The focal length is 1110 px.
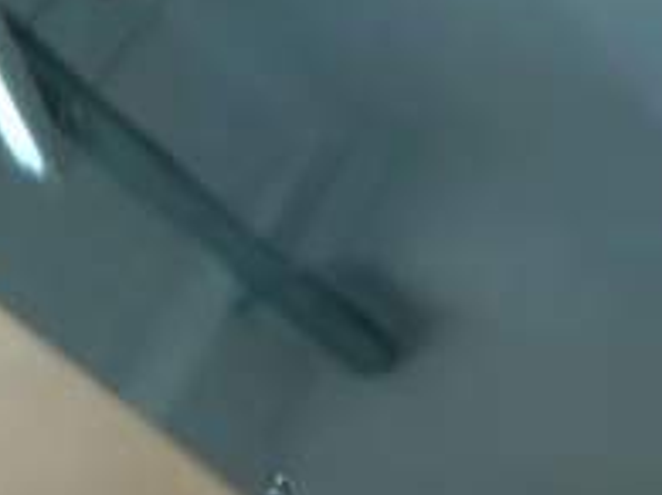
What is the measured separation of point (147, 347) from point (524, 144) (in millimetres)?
2313

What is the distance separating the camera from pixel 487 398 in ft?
14.831

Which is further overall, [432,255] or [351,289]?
[351,289]

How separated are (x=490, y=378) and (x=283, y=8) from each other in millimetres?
1790

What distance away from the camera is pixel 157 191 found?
505.8 centimetres

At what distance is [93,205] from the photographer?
5.102 meters

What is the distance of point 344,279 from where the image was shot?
523.1cm

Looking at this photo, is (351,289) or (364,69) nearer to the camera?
(364,69)

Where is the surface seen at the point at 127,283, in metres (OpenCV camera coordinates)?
(-0.940, 0.160, 5.183)

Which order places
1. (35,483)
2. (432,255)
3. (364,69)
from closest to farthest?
(35,483) → (364,69) → (432,255)

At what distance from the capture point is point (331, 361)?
18.538 feet

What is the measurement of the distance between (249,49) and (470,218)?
1.069m

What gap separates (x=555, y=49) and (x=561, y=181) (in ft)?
2.272

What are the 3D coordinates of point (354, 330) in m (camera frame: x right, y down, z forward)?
(0.117, 0.385, 5.212)

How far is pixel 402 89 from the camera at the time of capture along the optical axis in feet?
12.410

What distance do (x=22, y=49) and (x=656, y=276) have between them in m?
2.686

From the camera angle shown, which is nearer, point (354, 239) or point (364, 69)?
point (364, 69)

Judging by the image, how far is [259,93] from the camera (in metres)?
4.412

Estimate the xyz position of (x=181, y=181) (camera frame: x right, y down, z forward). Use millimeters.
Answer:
(-654, -297, 4898)

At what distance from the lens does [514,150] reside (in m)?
3.730

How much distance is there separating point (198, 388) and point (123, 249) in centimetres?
76.9

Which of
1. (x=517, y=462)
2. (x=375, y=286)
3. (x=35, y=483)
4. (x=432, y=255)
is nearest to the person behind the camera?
(x=35, y=483)

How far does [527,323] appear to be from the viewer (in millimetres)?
4584
